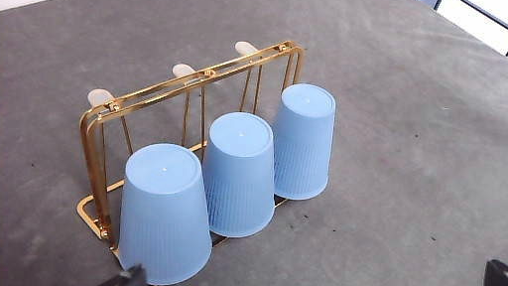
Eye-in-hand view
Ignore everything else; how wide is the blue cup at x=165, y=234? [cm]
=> My estimate is 6.8 cm.
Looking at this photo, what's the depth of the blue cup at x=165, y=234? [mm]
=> Approximately 368 mm.
